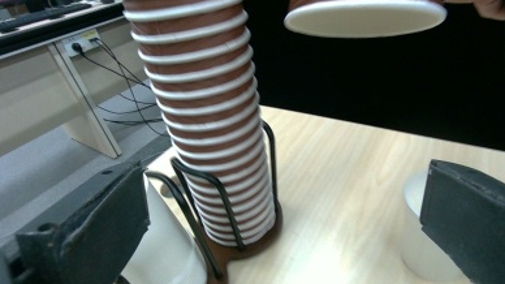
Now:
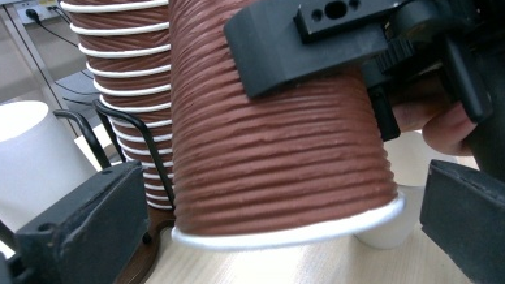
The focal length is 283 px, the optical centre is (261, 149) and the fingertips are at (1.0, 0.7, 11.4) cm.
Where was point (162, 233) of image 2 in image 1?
[228, 268]
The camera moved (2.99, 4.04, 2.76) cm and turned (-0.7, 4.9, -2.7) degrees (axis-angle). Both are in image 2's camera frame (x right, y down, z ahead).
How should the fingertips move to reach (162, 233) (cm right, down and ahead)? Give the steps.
In image 1: (228, 268)
Lens distortion: small
Corrected for the turn = (228, 268) rotated by (0.7, -4.9, 2.7) degrees = (198, 263)
Disparity in x = 198 - 162 = 36 px
Pixels from centre = 198 - 261 = -63 px
Depth = (focal length * move right - pixels from centre * move ahead) / disparity = (283 * 2.99 - (-63) * 2.76) / 36 = (846.17 - (-173.88)) / 36 = 1020.05 / 36 = 28.3 cm
Right of the camera = (x - centre x) * depth / focal length = (162 - 261) * 28.3 / 283 = -9.9 cm
Down from the camera = (y - centre y) * depth / focal length = (233 - 149) * 28.3 / 283 = 8.4 cm
Offset = (right, down, depth) - fingertips = (-9.9, 8.4, 28.3) - (1.0, 0.7, 11.4) = (-10.9, 7.7, 16.9) cm
Would the fingertips close on that exact spot? no
